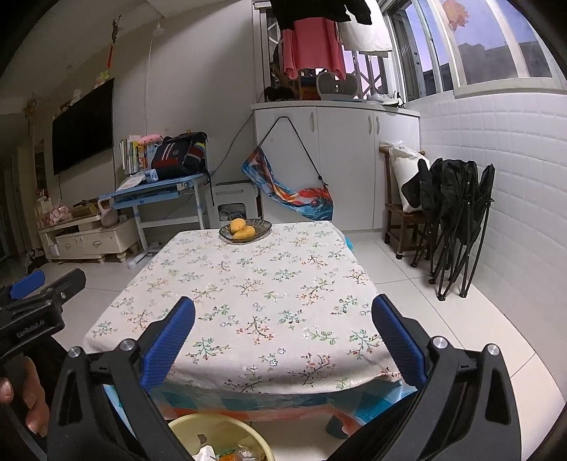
Taking depth into account, pixel (156,317) and pixel (240,226) are 14.7 inches apart.
The distance from pixel (209,389) to pixel (298,320) is 6.3 inches.
The range offset of pixel (205,139) beyond pixel (209,389) is 41.9 inches.
Pixel (156,317) is at a depth of 11.5 inches.
Measured point to point, pixel (307,202) and pixel (174,339) are 52.6 inches apart.
The depth of pixel (298,320) is 11.4 inches.
Depth-wise, of pixel (307,202) and pixel (240,226), the nearer is pixel (240,226).
